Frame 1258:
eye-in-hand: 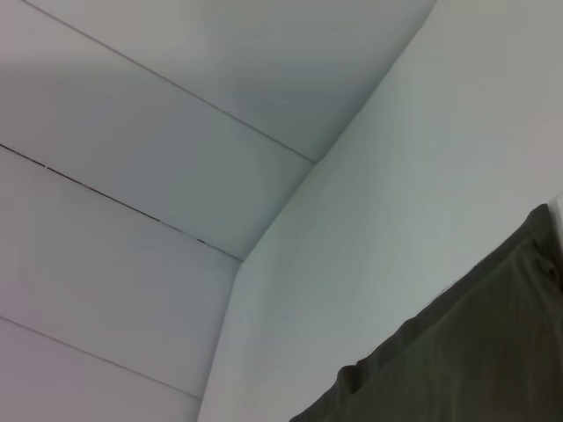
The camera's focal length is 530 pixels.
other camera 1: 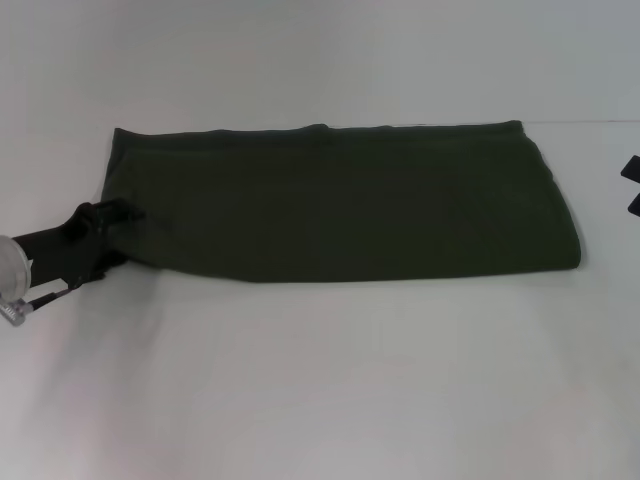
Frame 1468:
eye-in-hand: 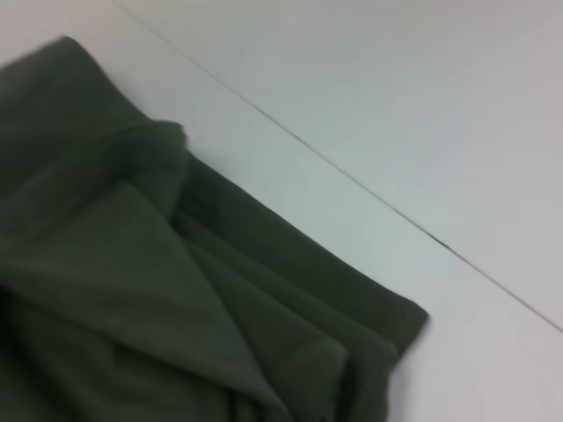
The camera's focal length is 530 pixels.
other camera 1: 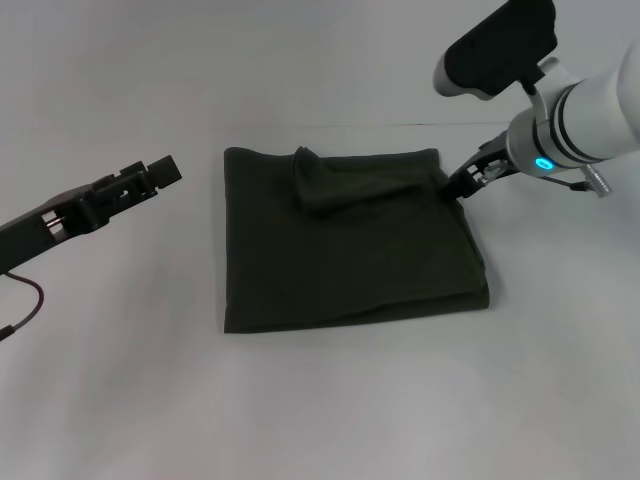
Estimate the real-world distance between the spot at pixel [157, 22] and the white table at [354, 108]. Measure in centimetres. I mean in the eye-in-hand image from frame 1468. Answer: 14.7
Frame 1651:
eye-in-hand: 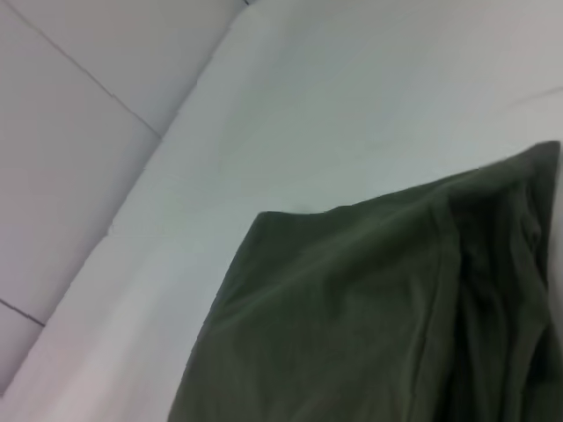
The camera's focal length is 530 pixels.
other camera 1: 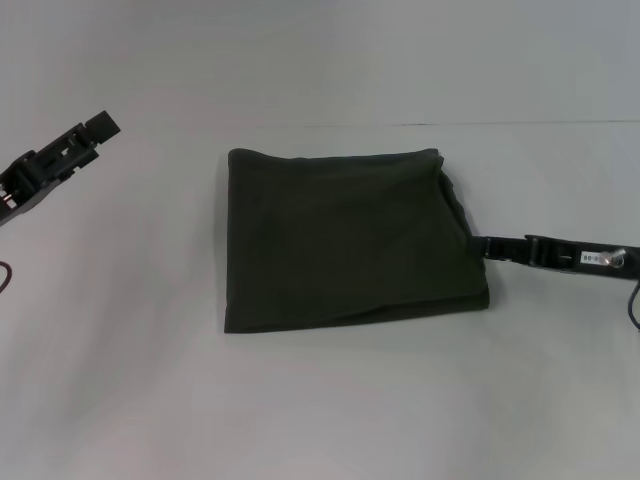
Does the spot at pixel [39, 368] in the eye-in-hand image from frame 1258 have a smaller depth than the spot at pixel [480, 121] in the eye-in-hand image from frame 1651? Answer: no
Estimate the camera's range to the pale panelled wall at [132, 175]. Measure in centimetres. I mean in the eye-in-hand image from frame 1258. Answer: 117.0
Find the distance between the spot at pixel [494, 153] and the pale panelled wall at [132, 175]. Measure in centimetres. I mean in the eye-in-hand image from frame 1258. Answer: 85.2
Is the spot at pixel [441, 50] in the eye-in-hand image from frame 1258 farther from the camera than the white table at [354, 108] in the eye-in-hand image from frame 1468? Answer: yes
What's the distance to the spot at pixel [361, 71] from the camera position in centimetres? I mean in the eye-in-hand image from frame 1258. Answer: 96.4
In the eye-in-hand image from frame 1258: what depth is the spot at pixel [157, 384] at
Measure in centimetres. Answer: 104.9
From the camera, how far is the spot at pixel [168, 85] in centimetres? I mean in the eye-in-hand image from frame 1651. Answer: 98.8
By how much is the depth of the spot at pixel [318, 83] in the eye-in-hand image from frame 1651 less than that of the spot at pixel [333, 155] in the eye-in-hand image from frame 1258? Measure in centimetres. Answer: 40.1
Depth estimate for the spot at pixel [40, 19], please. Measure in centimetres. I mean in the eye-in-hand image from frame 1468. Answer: 33.7
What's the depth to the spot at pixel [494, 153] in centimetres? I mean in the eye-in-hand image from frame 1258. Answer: 50.7
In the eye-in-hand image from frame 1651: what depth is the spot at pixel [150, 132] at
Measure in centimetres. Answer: 95.9
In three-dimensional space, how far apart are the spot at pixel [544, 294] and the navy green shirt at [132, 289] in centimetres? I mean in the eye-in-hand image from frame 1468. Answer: 24.7
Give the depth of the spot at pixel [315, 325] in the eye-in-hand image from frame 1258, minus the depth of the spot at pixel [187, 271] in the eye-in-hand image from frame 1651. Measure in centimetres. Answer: 15.4
